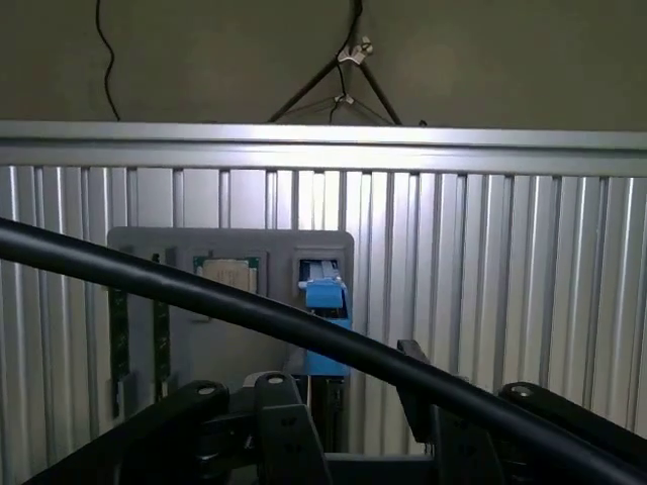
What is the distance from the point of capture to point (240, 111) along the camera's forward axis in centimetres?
111.9

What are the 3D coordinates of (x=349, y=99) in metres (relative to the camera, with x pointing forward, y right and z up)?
(1.018, 0.067, 0.378)

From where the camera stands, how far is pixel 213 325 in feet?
1.088

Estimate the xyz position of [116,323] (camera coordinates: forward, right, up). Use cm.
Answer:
(31.6, -16.5, -6.2)

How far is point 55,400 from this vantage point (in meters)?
0.350

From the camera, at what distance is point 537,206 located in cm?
33.5

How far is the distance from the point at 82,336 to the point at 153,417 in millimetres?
311

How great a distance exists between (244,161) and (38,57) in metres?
1.180

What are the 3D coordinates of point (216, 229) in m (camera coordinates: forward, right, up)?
(0.329, -0.088, 0.014)

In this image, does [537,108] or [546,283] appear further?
[537,108]

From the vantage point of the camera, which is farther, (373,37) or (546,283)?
(373,37)

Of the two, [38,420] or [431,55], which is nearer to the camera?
[38,420]

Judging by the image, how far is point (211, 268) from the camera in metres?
0.316

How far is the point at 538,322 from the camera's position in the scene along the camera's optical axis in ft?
1.121

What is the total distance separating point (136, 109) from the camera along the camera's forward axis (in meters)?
1.119

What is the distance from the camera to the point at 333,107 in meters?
1.036

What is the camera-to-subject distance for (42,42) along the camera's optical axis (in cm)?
111.8

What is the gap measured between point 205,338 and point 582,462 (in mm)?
300

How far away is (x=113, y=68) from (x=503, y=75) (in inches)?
43.71

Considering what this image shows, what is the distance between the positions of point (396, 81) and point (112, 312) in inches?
40.77

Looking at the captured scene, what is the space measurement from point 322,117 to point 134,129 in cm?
77.4
